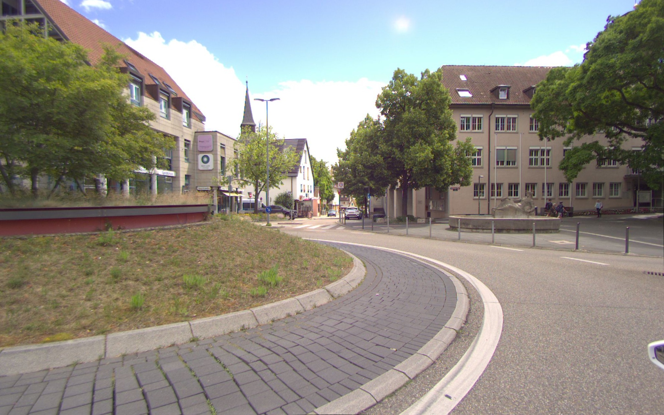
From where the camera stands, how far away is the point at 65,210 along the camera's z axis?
5505 millimetres

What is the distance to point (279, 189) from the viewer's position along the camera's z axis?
51665mm

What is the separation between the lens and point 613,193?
37823 mm

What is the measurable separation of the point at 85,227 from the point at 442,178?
2521cm

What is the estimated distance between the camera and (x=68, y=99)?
17.6 feet

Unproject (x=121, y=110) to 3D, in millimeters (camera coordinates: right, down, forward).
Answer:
(-5255, -2363, 8410)

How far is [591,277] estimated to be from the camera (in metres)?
7.59

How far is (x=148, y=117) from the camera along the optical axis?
8.78 meters

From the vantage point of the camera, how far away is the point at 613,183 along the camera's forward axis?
37911mm

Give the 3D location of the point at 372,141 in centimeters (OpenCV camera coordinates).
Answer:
(310, -535, 2761)

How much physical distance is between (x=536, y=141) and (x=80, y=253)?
41.6 m

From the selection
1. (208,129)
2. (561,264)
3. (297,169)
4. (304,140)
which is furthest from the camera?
(304,140)

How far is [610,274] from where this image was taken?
7950mm

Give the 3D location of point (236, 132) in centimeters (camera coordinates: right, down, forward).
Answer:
(-998, -760, 3471)

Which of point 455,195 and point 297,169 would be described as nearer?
point 455,195

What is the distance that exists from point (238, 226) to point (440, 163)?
68.4 ft

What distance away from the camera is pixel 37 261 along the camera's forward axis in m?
4.44

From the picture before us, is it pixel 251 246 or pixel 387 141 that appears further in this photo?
pixel 387 141

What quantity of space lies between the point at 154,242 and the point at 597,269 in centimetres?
1017

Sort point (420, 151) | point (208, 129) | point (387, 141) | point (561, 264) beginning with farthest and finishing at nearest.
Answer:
point (208, 129) → point (387, 141) → point (420, 151) → point (561, 264)

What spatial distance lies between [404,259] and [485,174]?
31.1 meters

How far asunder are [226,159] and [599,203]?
114 feet

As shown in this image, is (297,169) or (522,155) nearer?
(522,155)
